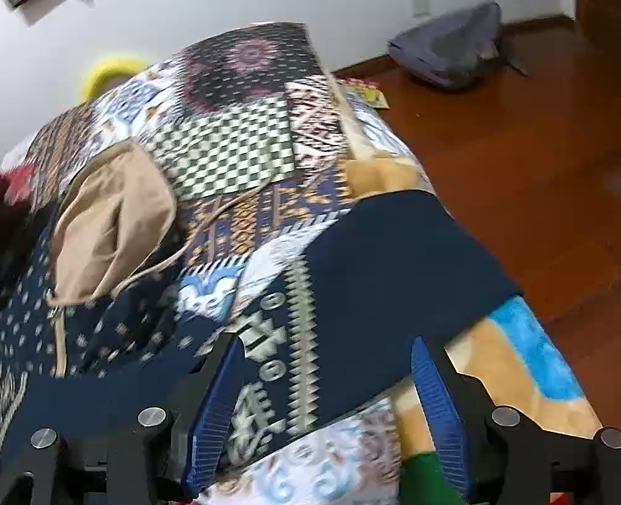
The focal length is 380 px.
Find the difference in distance from the camera, the grey bag at pixel column 454, row 44 versus the patchwork blanket at pixel column 237, row 131.
around 58.4 cm
Is the hoodie at pixel column 101, row 335 less than 10 cm away from where the picture was taken? Write 1 for yes and 0 for no.
0
What's the 3D distance the hoodie at pixel column 101, row 335 to the patchwork blanket at pixel column 237, row 131?
around 35.9 cm
Can you tell if point column 230, row 347 is closer to the camera than point column 610, row 122? Write 1 for yes and 0 for no.
1
What depth does the camera see point column 232, row 181 at?
around 48.5 cm
Which of these is closer to the viewer: point column 361, row 487 or point column 564, row 195?
point column 361, row 487
what is distance of point column 497, row 98 to the camera
around 115.8 cm
What is the true 3D distance from point column 361, row 487 to the grey bag at pixel column 454, row 44?
around 137.6 cm
